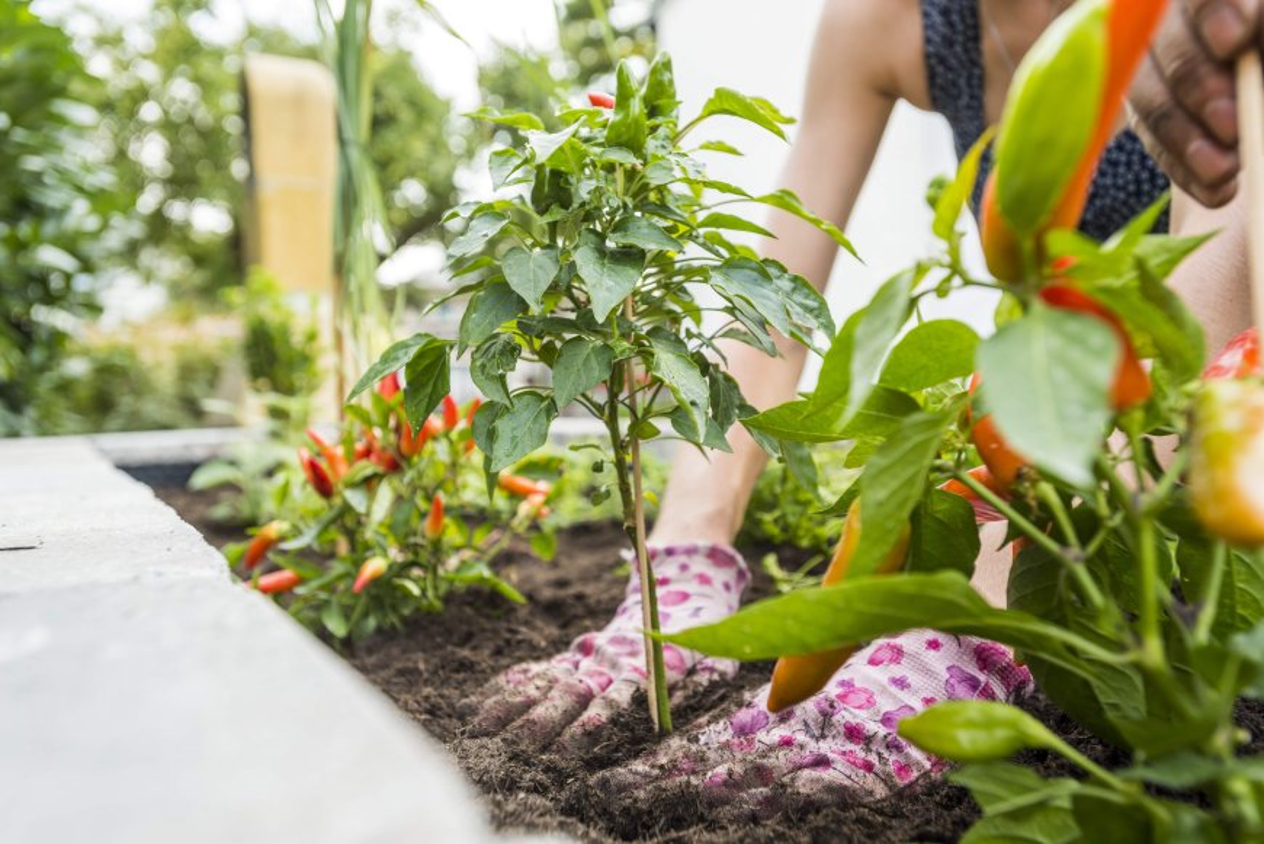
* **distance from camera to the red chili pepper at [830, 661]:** 51.7 centimetres.
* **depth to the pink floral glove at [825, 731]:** 60.6 centimetres.
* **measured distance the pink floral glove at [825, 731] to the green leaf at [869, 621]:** 20.1 centimetres.
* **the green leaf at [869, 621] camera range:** 42.0 centimetres.
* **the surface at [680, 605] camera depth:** 77.7 centimetres.
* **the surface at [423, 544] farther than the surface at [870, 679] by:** 24.4 centimetres.
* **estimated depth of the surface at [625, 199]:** 59.4 centimetres.
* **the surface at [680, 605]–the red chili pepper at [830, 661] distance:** 26.4 centimetres.
